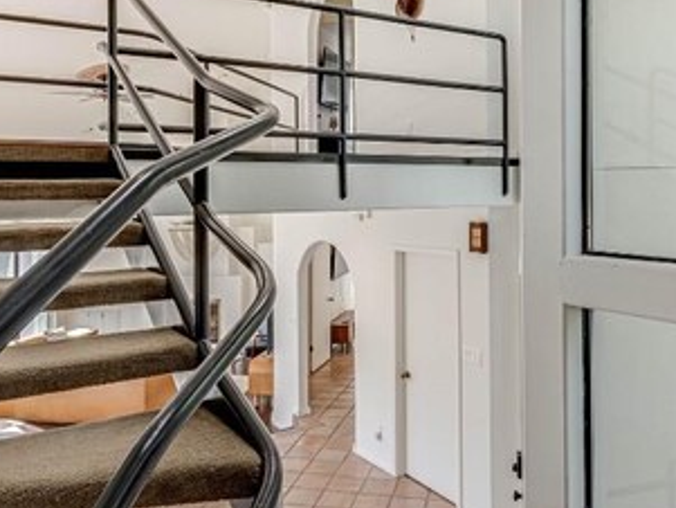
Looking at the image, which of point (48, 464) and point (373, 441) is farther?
point (373, 441)

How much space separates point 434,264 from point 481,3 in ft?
7.08

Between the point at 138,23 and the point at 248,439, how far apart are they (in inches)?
241

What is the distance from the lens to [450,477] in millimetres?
5659

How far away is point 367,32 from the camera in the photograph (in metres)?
6.29

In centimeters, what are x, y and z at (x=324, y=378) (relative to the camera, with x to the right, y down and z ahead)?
(-18, 175, 988)

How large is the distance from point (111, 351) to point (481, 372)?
12.8 ft

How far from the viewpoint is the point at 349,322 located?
40.6 feet

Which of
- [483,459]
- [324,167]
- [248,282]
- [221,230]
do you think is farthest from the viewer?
[248,282]

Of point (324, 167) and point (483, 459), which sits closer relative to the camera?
point (324, 167)

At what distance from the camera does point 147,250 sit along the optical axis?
2407 millimetres

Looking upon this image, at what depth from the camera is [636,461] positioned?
2.86 m

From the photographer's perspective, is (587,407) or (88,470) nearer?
(88,470)

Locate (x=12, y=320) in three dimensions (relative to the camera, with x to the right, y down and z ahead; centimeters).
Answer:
(-37, 7, 79)

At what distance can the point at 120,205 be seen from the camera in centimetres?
96

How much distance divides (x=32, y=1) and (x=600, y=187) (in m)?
5.52

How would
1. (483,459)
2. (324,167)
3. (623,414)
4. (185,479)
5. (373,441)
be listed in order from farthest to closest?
(373,441), (483,459), (324,167), (623,414), (185,479)

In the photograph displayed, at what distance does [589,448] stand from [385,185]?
1.73m

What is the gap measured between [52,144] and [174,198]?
0.55m

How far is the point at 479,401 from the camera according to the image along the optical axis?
527cm

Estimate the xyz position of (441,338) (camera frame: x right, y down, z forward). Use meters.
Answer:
(0.88, 0.69, 5.74)

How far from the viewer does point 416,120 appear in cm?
566

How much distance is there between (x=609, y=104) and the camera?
2698mm
